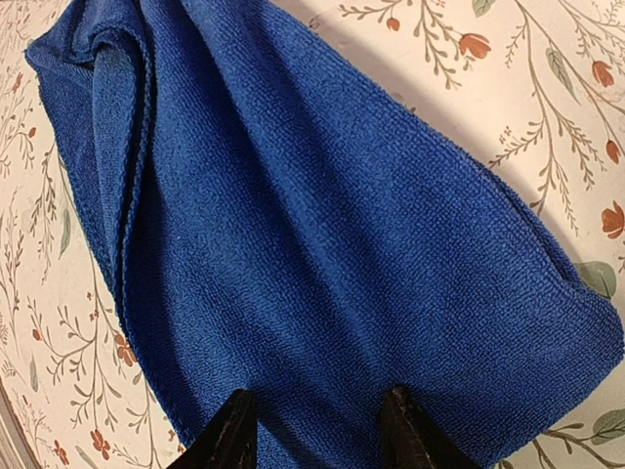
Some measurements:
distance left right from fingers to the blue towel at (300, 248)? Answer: Maybe 0.2 in left.
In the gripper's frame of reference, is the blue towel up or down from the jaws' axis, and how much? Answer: 1.7 in up in the tool frame.
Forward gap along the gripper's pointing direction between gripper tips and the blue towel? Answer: Still 0.9 in.
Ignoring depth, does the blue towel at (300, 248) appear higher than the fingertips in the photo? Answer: Yes.
